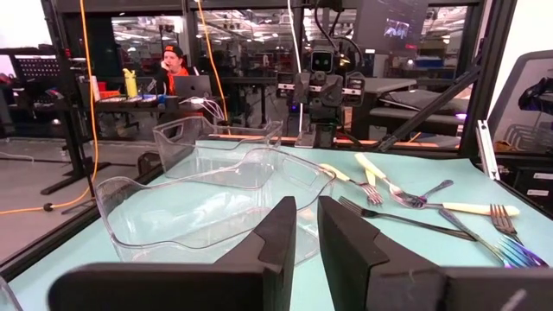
**Question:** How much left-right adjustment before the fingers are lined up with the dark fork at (448,231)?
[1] left: 24.2 cm [2] right: 24.2 cm
**Answer:** 2

**Question:** How much up-down offset separates the dark fork at (448,231) from the TCP's approach line in the tool frame?
[1] down: 18.9 cm [2] up: 18.9 cm
**Answer:** 1

**Question:** What forward distance along the approach axis separates the fingertips from the dark fork at (448,231)?
[1] 97.7 cm [2] 40.1 cm [3] 25.7 cm [4] 62.6 cm
**Answer:** 3

